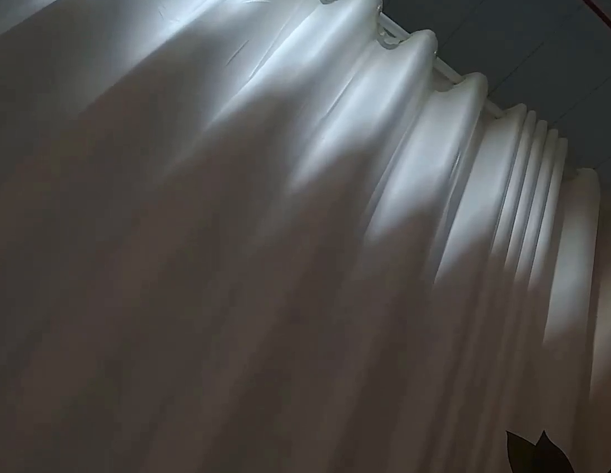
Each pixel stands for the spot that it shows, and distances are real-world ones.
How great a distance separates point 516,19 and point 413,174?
273.7 cm

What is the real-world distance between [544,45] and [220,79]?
119.99 inches

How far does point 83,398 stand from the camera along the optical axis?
810 mm

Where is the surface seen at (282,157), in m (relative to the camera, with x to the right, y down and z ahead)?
(-0.055, -0.190, 1.313)

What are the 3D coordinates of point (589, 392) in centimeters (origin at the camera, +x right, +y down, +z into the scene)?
(82.5, 42.4, 145.9)

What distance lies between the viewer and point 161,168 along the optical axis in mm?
1165

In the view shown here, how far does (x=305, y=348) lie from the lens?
1.05 m

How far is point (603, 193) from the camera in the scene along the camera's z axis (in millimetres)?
2038

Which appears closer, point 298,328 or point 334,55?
point 298,328

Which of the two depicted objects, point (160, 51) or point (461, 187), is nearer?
point (160, 51)

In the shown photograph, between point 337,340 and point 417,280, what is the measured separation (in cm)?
29.9

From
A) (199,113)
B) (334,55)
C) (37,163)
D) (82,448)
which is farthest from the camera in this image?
(334,55)

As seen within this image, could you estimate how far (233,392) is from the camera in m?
0.91

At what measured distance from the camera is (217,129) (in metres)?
1.28

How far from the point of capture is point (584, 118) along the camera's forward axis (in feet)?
12.28

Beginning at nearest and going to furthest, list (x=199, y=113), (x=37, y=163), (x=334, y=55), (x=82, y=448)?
(x=82, y=448), (x=37, y=163), (x=199, y=113), (x=334, y=55)

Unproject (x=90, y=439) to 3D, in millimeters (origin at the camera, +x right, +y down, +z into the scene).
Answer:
(-332, 298, 779)

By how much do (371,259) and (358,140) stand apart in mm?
331

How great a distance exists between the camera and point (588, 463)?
129.5 centimetres

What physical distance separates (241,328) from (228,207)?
0.936 ft

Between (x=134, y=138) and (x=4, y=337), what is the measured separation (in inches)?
20.05

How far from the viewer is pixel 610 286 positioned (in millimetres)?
1681

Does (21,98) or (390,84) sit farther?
(390,84)
